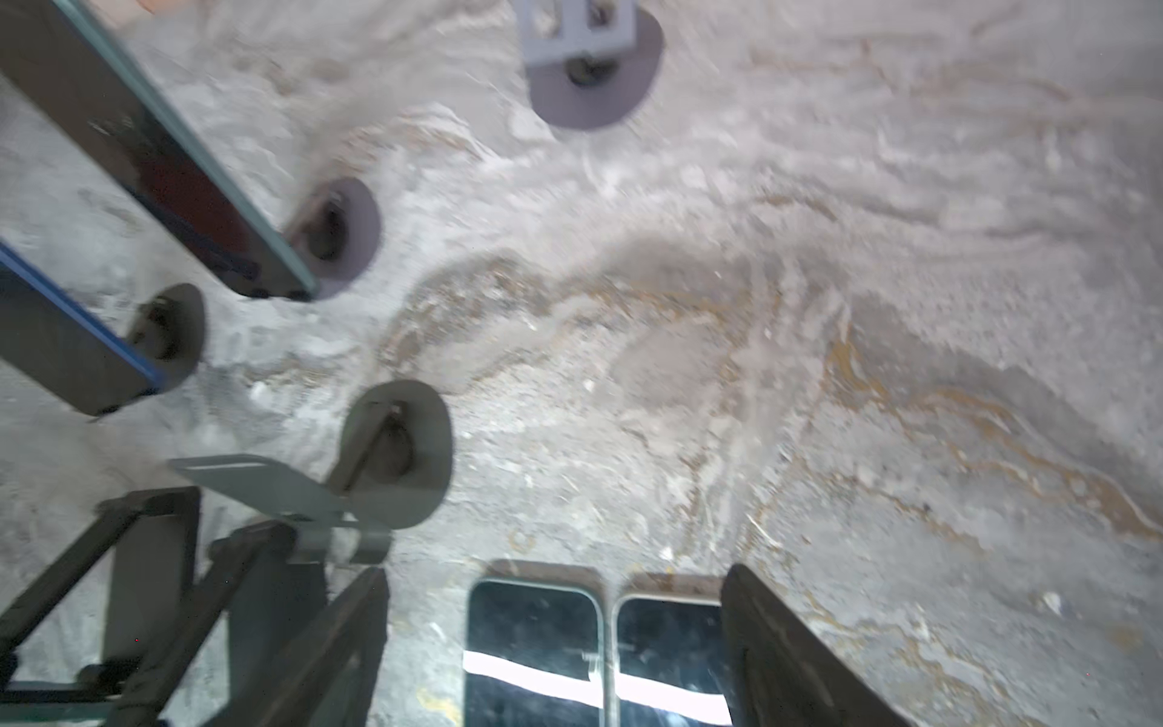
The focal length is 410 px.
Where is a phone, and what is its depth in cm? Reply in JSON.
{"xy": [535, 624], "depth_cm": 20.0}
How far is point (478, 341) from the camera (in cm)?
24.7
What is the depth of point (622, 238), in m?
0.231
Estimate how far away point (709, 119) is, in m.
0.229
